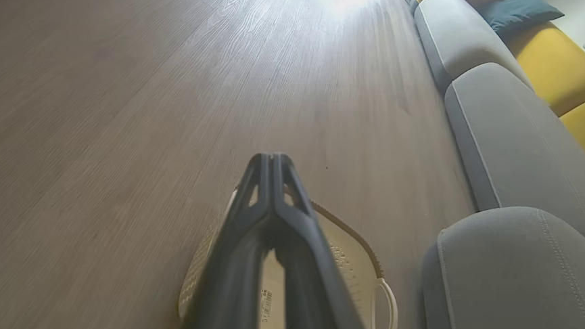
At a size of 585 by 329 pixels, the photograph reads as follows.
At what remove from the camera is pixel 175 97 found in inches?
27.03

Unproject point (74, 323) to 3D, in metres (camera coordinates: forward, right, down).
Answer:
(0.417, -0.271, 0.196)

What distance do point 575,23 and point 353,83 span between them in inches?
89.18

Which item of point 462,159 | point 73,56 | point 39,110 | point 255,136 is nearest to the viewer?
point 39,110

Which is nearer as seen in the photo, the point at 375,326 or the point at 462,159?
the point at 375,326

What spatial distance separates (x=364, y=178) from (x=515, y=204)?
23.09 inches

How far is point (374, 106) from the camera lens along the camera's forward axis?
1252 millimetres

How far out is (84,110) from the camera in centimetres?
55.0

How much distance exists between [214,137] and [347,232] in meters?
0.33

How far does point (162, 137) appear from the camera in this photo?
62.0 centimetres

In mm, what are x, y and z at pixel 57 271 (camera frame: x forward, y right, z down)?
(429, -306, 138)

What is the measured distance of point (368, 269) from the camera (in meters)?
0.58

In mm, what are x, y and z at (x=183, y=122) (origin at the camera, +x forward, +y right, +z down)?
(666, -225, -86)

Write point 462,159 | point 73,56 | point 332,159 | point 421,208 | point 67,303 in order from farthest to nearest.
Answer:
point 462,159 > point 421,208 > point 332,159 > point 73,56 > point 67,303

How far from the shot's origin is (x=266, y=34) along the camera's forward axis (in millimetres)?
1046

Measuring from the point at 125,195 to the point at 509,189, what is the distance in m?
1.23

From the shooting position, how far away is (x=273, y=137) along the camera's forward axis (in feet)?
2.67

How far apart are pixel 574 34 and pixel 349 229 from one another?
109.53 inches

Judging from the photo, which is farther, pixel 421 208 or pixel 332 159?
pixel 421 208

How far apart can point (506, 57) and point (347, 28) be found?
937 mm

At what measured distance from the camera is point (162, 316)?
1.584 ft

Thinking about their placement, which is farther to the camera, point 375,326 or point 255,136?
point 255,136

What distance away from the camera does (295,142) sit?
854mm
